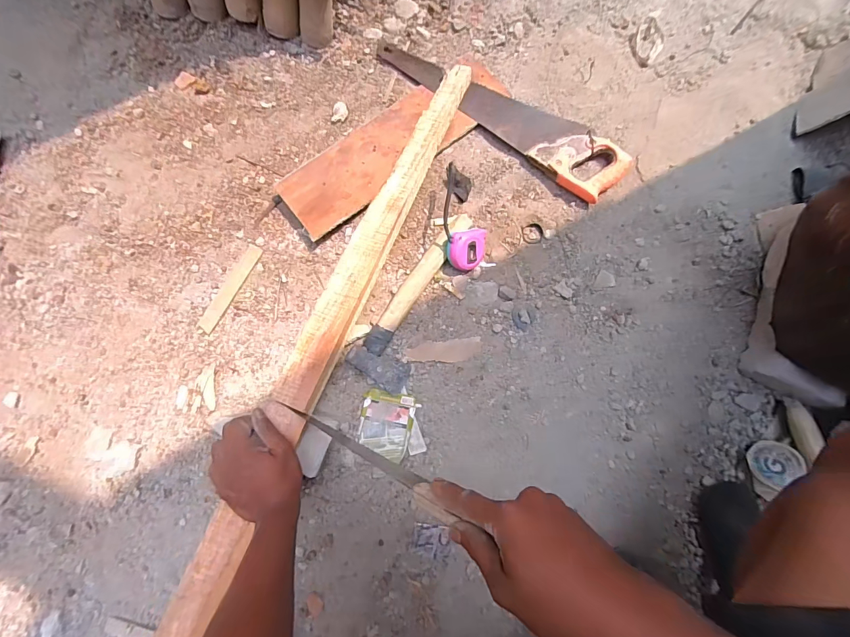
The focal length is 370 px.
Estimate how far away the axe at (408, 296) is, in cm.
62.0
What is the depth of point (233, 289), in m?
0.63
